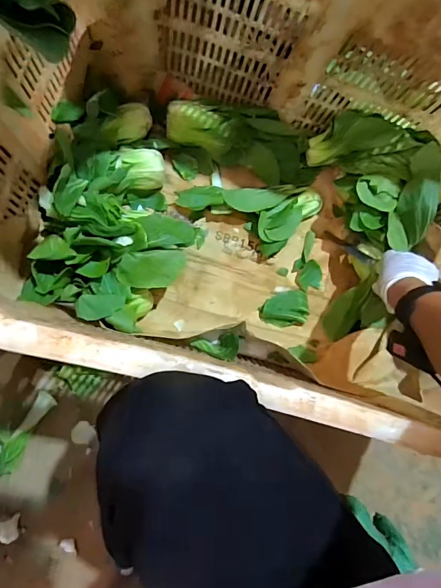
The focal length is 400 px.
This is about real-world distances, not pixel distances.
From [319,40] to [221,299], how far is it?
0.384 metres

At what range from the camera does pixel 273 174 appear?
66.7 centimetres

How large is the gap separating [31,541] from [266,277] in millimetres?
544

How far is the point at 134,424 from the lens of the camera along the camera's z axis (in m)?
0.291

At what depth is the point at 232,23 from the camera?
50.6 centimetres

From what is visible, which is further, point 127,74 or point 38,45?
point 127,74

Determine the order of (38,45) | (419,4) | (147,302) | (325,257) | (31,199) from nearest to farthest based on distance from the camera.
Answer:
(38,45) < (419,4) < (31,199) < (147,302) < (325,257)

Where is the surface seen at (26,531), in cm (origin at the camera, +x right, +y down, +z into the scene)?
(-29.2, 35.7, 60.5)

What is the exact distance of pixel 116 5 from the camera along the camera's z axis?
512 millimetres

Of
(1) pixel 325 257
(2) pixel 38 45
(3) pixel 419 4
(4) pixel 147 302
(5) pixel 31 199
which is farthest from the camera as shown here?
(1) pixel 325 257

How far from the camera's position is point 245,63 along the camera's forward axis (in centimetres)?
56.9

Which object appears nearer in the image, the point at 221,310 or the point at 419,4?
the point at 419,4

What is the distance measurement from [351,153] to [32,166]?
1.566 ft

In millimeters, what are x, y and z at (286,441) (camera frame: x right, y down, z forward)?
(50, 113, 307)

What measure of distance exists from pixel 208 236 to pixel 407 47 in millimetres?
366

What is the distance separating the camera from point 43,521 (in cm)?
61.2

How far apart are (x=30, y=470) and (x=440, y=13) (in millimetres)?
790

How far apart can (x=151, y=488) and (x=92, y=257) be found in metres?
0.308

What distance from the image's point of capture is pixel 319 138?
662 millimetres

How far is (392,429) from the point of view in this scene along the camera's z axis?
1.104ft

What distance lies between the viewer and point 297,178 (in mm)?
700

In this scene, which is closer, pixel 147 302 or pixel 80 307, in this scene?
pixel 80 307

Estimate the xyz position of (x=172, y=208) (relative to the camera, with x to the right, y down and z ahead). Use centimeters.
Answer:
(-7.8, -13.9, 64.8)
